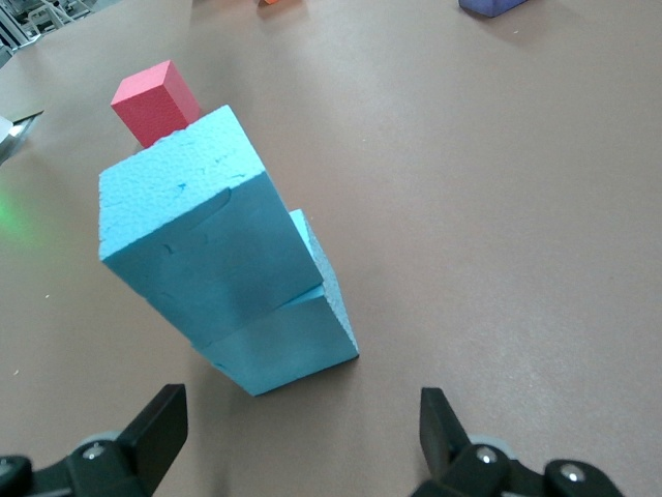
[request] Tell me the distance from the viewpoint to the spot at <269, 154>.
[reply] 362 mm
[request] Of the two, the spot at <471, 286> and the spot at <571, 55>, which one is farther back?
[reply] the spot at <571, 55>
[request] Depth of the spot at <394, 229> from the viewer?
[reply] 261 mm
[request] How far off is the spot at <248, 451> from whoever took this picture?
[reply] 199 mm
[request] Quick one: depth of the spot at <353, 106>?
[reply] 370 mm
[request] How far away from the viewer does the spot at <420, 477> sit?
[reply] 169 mm
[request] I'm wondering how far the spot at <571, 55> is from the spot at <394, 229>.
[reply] 216 mm
